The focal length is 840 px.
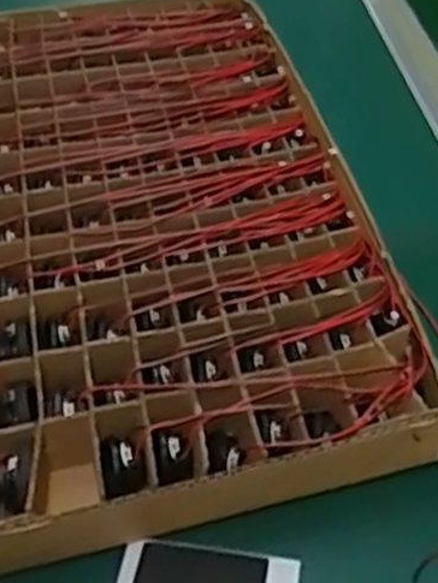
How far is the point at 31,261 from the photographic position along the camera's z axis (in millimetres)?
490

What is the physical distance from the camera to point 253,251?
1.619ft

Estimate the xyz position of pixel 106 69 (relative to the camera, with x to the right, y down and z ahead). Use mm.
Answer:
(-85, -167, 624)

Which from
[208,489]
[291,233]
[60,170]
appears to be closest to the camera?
[208,489]

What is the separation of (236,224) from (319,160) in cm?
8.4

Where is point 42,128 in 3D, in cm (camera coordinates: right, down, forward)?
(-12.1, -11.2, 57.9)

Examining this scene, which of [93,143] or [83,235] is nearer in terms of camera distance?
[83,235]

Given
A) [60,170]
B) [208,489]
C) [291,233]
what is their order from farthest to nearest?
[60,170]
[291,233]
[208,489]

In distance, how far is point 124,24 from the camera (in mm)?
673

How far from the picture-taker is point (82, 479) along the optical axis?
455 millimetres

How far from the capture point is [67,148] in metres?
0.57

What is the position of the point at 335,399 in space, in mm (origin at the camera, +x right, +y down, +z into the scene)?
(57, 53, 419)

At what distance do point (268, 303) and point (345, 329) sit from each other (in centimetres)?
4.4

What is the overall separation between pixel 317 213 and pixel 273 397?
13.9 centimetres

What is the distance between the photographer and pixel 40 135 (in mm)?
575

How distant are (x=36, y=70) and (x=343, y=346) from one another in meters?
0.34

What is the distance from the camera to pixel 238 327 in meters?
0.45

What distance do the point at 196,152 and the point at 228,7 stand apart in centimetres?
20.5

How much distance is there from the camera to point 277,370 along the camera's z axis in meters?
0.43

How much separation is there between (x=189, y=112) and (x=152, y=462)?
267 mm

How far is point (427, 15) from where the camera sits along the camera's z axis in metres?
1.71

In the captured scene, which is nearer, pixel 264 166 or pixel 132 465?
pixel 132 465

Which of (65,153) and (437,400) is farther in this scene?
(65,153)
